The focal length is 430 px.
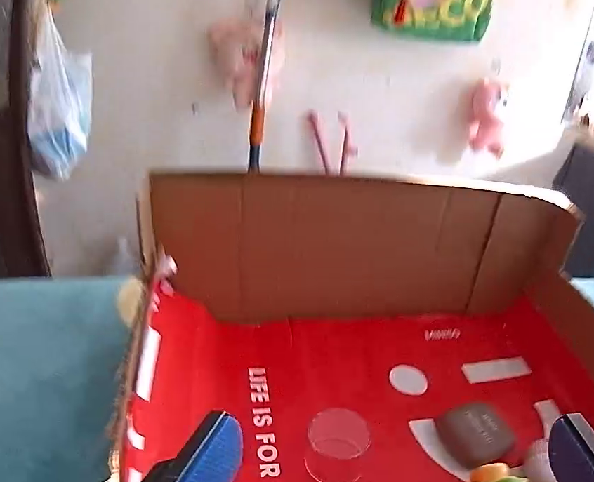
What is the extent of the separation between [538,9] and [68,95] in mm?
1304

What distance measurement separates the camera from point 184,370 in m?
0.285

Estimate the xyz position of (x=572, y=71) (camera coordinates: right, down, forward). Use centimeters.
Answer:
(90.5, -63.1, 120.2)

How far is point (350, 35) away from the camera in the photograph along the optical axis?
1.108 meters

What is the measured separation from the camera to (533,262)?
0.371 m

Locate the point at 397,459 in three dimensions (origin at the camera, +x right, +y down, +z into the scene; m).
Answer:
(0.062, 0.143, 0.252)

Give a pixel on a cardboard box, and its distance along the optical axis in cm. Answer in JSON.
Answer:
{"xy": [368, 246], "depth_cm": 34.6}

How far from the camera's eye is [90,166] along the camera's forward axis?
47.60 inches

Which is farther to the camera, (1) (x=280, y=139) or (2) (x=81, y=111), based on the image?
(1) (x=280, y=139)

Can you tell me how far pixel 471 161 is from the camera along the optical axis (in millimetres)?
1335

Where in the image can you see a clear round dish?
(337,446)

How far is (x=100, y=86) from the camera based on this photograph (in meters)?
1.102

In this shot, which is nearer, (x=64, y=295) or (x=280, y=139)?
(x=64, y=295)

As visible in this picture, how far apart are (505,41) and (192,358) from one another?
1.312 m

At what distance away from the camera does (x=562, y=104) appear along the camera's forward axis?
125.9 centimetres

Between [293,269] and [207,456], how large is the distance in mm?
260

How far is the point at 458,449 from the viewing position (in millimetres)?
248

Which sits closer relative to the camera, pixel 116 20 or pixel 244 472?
pixel 244 472

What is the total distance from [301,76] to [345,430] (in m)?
1.082
